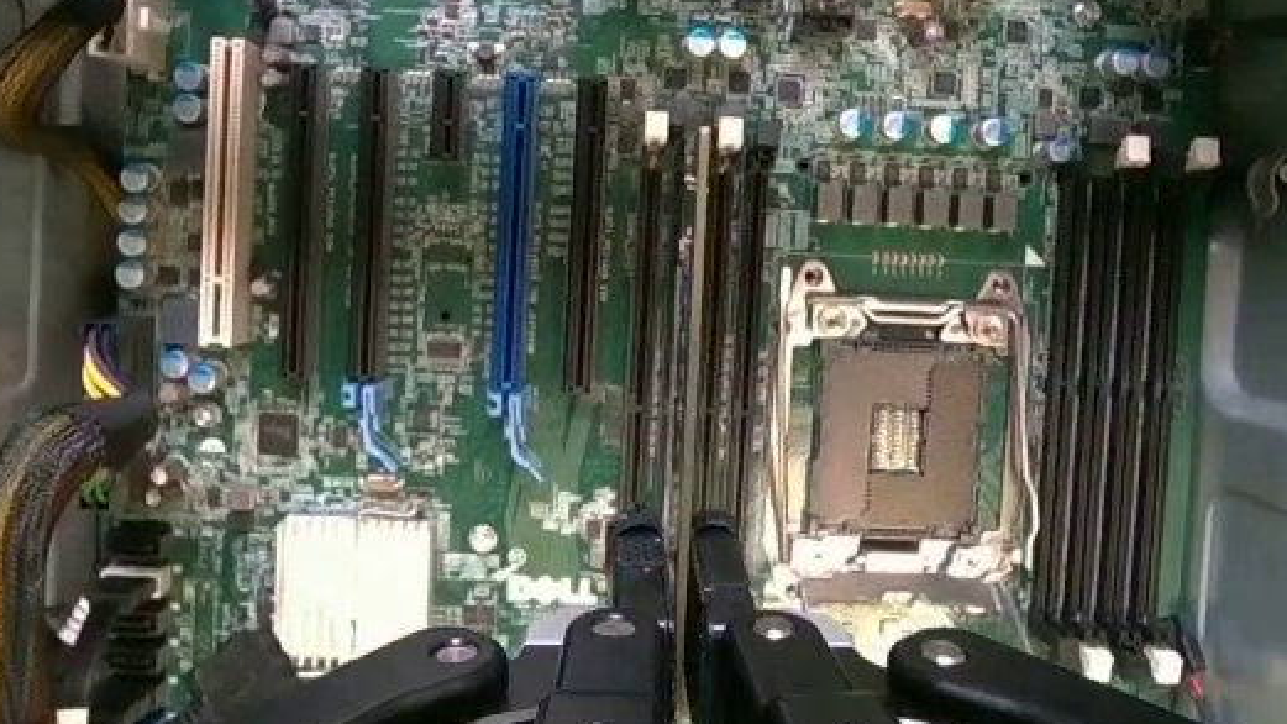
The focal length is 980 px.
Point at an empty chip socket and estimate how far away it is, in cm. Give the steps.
Position in the image: (890, 441)
Endpoints: (889, 538), (903, 350)
Apparent size = √((903 - 889)² + (538 - 350)²) = 189 px
Real size ≈ 5.6 cm
Distance from the camera = focal length × real size / apparent size = 980 × 5.6 / 189 = 29.0 cm
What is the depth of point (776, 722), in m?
0.089
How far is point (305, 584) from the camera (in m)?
0.277
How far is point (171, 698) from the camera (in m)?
0.286
